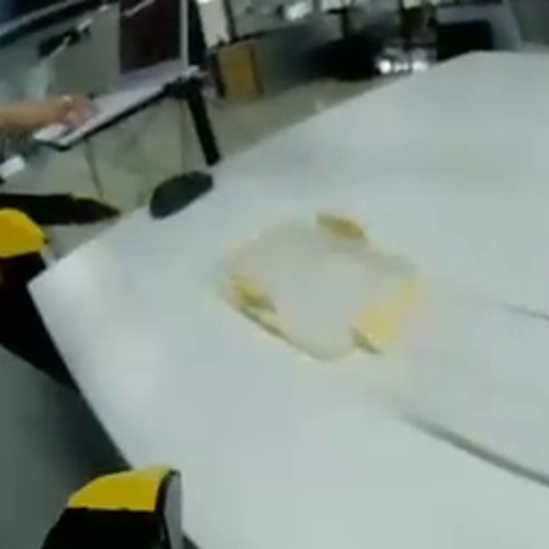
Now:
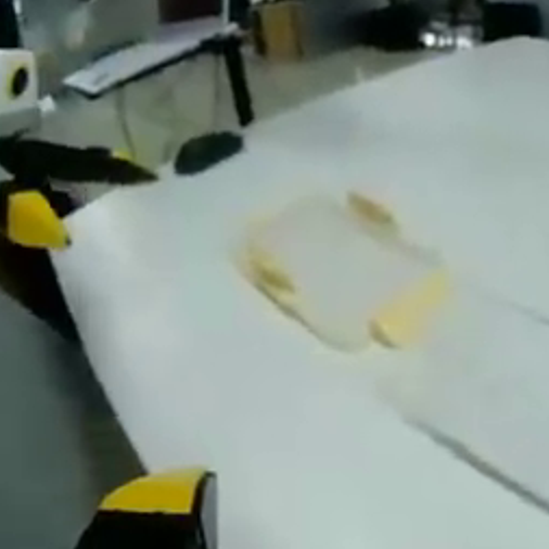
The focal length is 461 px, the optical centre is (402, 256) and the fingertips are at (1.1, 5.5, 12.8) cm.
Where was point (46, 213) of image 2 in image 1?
[25, 224]
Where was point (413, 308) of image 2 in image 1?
[392, 313]
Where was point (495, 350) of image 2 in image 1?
[476, 343]
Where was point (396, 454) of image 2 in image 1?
[390, 450]
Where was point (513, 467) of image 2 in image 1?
[508, 450]
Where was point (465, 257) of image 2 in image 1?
[438, 261]
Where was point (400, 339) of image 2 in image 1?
[383, 344]
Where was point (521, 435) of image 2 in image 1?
[513, 419]
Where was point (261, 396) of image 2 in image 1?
[253, 410]
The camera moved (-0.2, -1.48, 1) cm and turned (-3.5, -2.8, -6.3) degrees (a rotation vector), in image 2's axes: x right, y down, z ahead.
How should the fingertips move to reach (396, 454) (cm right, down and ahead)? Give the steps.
Same point in image 1: (390, 450)
Lens distortion: significant, but it mostly cancels in the depth
With the camera's turn undone = (390, 450) rotated by (3.5, 2.8, 6.3) degrees = (393, 416)
Parallax in y = 416 - 454 = -38 px
Pixels from centre = 416 - 256 = 160 px
Depth = (focal length × move down - pixels from centre × move ahead) / parallax = (461 × (-1.48) - 160 × 1) / (-38) = (-682.28 - 160) / (-38) = -842.28 / (-38) = 22.2 cm
Right of the camera ≈ -0.4 cm
Down from the camera ≈ 10.2 cm
Offset = (right, down, depth) - fingertips = (-0.4, 10.2, 22.2) - (1.1, 5.5, 12.8) = (-1.5, 4.7, 9.4) cm
Between the fingers? no
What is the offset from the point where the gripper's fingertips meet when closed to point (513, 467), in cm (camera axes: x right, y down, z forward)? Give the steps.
Same point in image 1: (508, 450)
Lens distortion: too large to triangulate
Estimated depth ≈ 20.7 cm
Right of the camera ≈ 5.5 cm
Down from the camera ≈ 10.5 cm
Offset = (right, down, depth) - fingertips = (5.5, 10.5, 20.7) - (1.1, 5.5, 12.8) = (4.4, 5.0, 7.9) cm
Between the fingers? no
